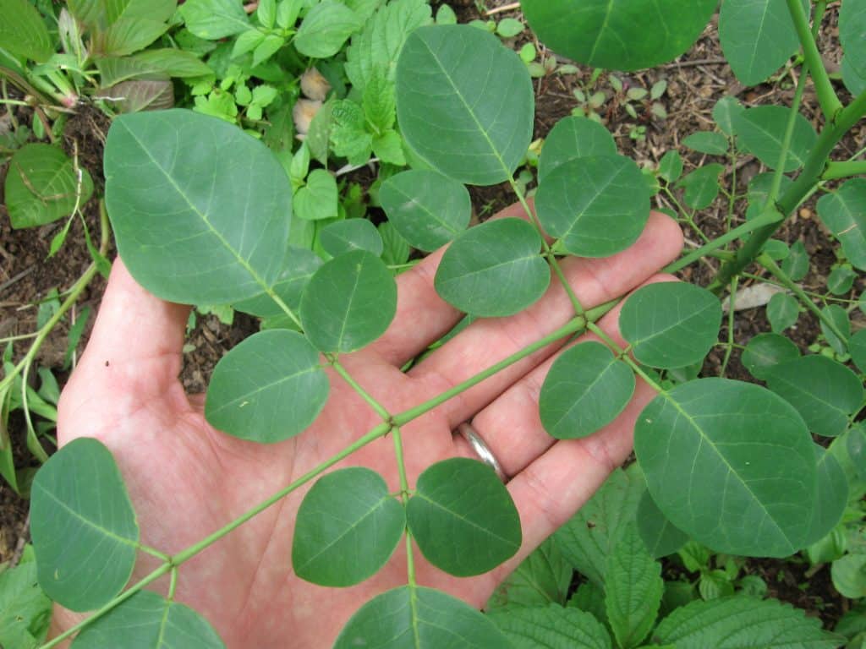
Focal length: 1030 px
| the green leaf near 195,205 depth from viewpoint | 0.23m |
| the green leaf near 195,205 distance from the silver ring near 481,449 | 0.11m |
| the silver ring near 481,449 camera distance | 0.29m |
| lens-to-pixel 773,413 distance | 0.23m |
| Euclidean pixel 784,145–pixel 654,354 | 0.06m |
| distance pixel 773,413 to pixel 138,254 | 0.15m |
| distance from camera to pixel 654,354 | 0.25m |
